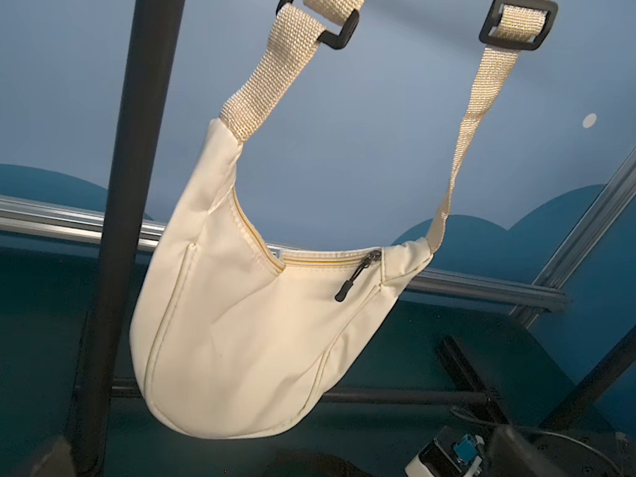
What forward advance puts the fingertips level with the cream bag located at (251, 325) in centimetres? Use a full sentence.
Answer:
To be level with the cream bag, the gripper must still advance 16.7 cm.
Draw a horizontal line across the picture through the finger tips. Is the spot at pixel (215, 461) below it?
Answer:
Yes.
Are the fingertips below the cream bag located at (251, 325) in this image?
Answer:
Yes.
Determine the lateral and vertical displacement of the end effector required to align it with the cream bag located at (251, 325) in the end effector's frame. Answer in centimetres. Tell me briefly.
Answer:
Move 2.0 cm to the left and 12.2 cm down.
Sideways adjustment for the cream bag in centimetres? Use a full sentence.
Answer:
I need to move sideways to line up with the cream bag, and the move is 2.0 cm to the left.
